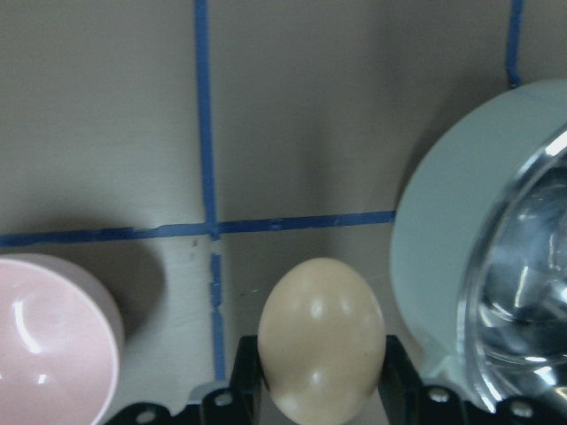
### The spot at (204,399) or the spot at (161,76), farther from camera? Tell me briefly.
The spot at (161,76) is further.

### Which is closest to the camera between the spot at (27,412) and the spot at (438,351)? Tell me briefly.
The spot at (438,351) is in front.

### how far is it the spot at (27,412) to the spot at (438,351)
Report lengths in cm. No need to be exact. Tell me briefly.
Around 31 centimetres.

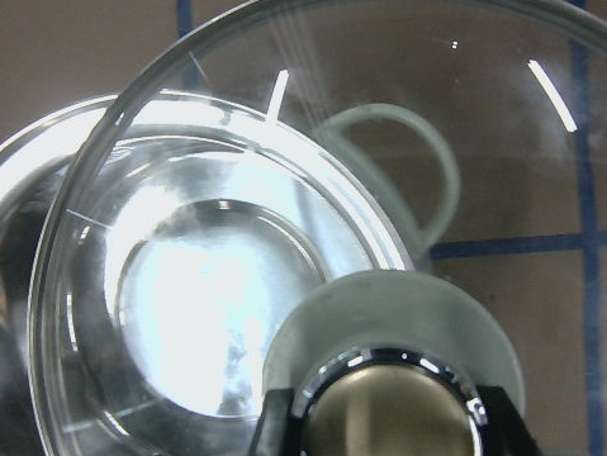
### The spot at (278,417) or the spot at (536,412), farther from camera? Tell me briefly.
The spot at (536,412) is further.

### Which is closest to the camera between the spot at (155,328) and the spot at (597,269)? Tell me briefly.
The spot at (155,328) is in front.

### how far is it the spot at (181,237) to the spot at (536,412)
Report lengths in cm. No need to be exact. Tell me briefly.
Around 25 centimetres.

